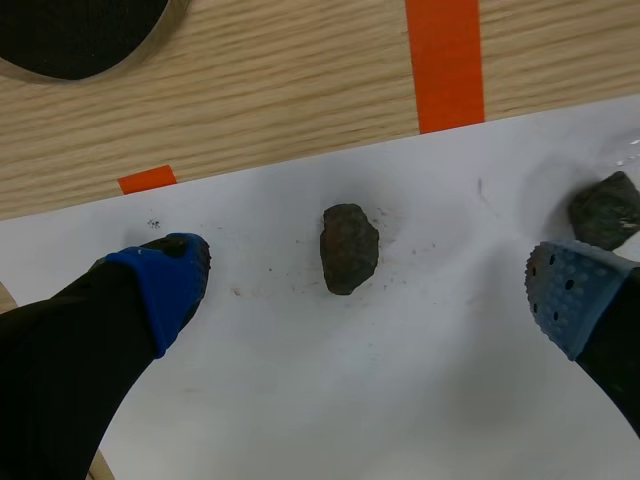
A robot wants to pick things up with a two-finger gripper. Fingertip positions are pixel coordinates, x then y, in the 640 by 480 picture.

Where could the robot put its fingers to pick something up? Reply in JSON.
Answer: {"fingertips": [[291, 243], [408, 249]]}

